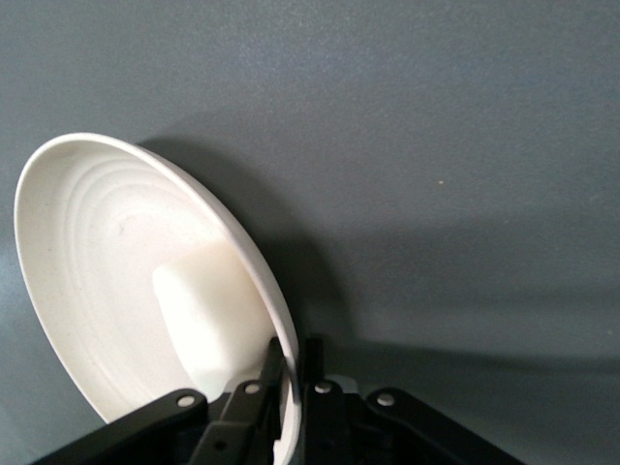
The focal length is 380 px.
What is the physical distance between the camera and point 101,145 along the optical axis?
166 mm

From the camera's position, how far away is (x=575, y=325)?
0.117 meters

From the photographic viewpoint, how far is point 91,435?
0.097m

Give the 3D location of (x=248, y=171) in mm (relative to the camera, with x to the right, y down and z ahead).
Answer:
(-27, -26, 157)

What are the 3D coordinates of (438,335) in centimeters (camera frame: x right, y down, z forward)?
(4.7, 3.8, 14.1)

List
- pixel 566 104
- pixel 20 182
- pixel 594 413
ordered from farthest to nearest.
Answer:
pixel 20 182
pixel 594 413
pixel 566 104

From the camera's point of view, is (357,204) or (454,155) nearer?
(454,155)

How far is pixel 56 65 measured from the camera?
0.629ft

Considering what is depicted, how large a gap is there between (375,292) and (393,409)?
5.0cm

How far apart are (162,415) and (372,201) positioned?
95mm

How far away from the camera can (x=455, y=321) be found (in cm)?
13.6

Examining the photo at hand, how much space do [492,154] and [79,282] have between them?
22.5cm

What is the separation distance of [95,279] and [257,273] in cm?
12.7

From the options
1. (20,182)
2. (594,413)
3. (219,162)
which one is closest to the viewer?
(594,413)

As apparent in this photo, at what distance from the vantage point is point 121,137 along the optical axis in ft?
0.612

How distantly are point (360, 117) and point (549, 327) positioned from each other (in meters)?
0.093

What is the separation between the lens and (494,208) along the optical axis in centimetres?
11.8

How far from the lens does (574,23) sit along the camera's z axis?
9.5 cm

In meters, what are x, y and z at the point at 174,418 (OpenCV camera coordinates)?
(-0.038, 0.051, 0.103)

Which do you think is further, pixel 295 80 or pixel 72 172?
pixel 72 172

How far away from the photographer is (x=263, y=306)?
159 millimetres

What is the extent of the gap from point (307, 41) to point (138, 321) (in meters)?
0.174

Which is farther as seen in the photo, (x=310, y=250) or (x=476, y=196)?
(x=310, y=250)
